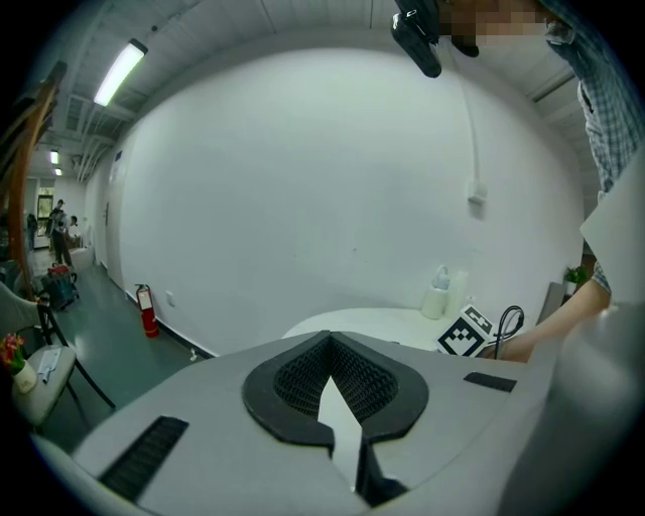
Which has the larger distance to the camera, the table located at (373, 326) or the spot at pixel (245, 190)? the spot at pixel (245, 190)
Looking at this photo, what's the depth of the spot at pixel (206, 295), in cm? 74.3 centimetres
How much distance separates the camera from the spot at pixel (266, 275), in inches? 26.4 inches
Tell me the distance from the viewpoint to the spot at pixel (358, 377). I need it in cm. 7.5 centimetres
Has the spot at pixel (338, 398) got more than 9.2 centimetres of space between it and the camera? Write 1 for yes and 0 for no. 1
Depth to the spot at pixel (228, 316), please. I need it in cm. 74.1 centimetres
